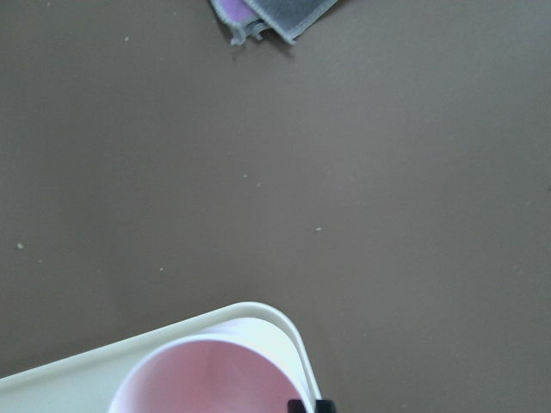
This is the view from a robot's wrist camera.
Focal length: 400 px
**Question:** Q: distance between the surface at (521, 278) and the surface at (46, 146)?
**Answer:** 336 millimetres

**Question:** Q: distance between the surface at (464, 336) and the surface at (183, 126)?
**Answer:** 232 millimetres

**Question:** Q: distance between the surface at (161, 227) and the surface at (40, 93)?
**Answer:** 140 millimetres

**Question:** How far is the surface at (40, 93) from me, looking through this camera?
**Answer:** 297 millimetres

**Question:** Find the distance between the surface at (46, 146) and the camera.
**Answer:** 291 millimetres

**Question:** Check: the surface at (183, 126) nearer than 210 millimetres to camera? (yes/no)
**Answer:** No

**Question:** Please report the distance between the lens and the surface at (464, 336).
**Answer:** 249 millimetres

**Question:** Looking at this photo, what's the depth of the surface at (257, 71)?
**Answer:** 282 millimetres

